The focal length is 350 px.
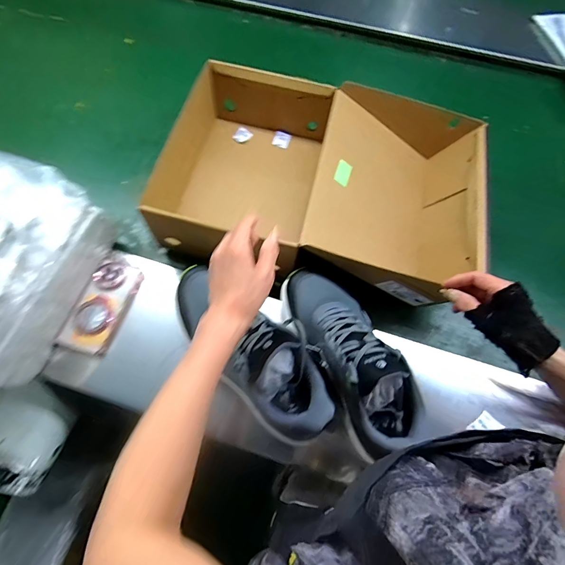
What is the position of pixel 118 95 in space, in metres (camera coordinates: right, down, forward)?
(-0.406, -0.464, 0.872)

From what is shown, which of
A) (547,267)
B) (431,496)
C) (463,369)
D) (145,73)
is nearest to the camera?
(431,496)

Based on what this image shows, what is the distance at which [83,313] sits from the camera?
0.57 metres

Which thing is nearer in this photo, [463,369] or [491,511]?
[491,511]

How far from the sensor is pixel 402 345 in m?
0.58

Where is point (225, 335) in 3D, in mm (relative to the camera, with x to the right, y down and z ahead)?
(-54, 51, 337)

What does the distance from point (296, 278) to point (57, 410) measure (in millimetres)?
469

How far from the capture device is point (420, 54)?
3.203ft

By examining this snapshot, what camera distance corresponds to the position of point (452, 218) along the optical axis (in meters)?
0.72

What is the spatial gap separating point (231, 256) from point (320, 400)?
0.21 meters

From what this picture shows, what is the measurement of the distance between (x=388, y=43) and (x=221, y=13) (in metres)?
0.50

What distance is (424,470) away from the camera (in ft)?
0.84

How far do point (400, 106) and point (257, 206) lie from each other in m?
0.38

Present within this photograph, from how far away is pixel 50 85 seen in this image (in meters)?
0.86

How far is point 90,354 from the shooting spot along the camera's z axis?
0.55m

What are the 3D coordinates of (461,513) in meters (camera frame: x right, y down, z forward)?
(0.090, 0.116, 0.176)

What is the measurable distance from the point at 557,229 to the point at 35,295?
98.9 cm

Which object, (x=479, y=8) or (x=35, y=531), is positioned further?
(x=479, y=8)

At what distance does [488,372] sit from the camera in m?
0.57

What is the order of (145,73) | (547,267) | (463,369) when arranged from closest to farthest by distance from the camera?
(463,369)
(547,267)
(145,73)

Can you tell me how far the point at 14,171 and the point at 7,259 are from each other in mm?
167

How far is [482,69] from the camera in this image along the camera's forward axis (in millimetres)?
954

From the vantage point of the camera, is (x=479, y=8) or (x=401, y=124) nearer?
(x=401, y=124)
